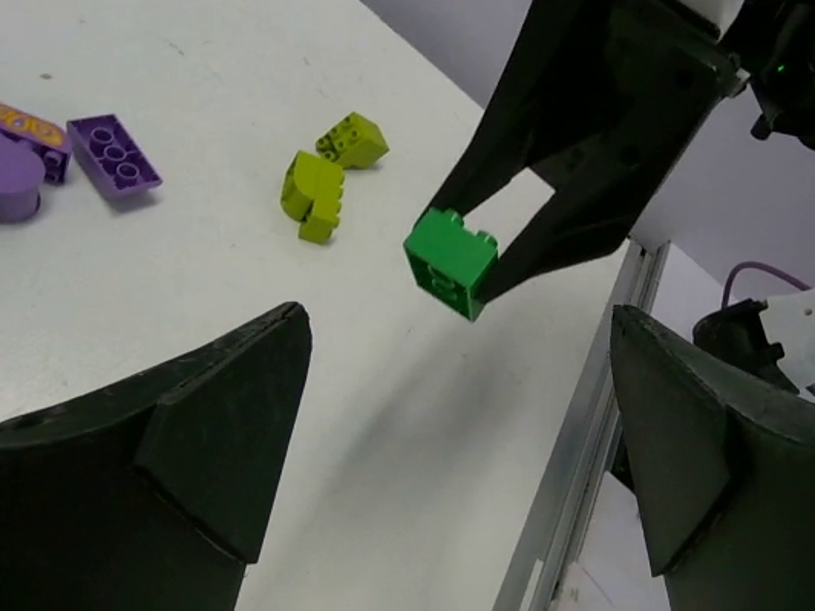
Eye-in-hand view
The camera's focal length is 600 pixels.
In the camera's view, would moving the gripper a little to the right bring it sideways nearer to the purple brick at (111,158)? no
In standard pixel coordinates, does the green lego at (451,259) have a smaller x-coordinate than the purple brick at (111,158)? no
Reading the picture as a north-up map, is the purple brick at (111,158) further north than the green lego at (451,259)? yes
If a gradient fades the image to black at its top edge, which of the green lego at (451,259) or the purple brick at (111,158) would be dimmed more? the purple brick
